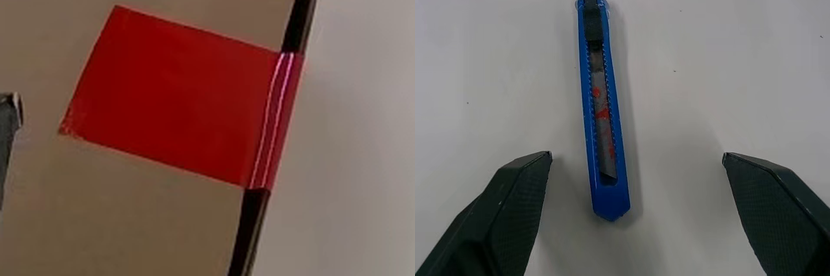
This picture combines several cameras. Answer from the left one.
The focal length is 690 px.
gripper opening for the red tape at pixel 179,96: 2.1 in.
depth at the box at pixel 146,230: 6.2 in.
